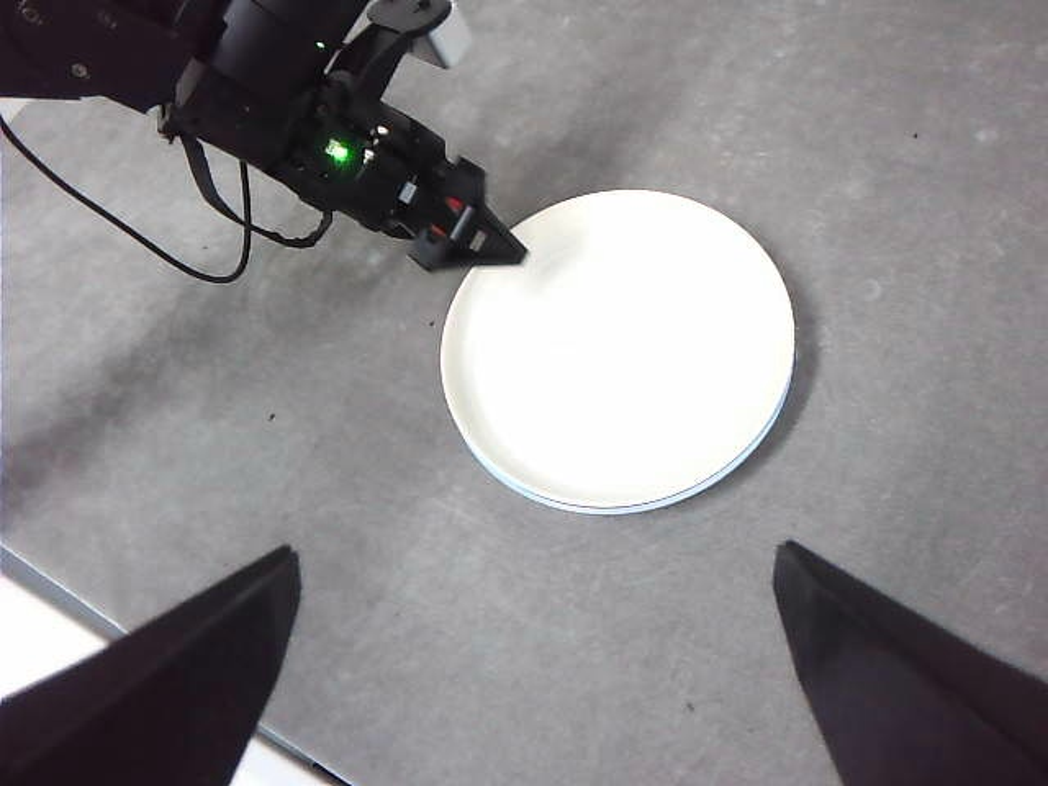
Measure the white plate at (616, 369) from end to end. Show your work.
Physical size ≈ 20.6 cm
Endpoints: (441, 352), (793, 352)
Apparent size = 793 - 441 = 352 px
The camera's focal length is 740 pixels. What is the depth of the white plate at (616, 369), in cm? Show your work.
Distance from the camera = focal length * physical size / apparent size = 740 * 20.6 / 352 = 43.3 cm
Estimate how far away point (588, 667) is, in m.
0.373
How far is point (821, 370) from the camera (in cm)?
42.2
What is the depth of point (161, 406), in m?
0.515
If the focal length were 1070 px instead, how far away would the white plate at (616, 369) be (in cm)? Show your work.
Distance from the camera = focal length * physical size / apparent size = 1070 * 20.6 / 352 = 62.6 cm
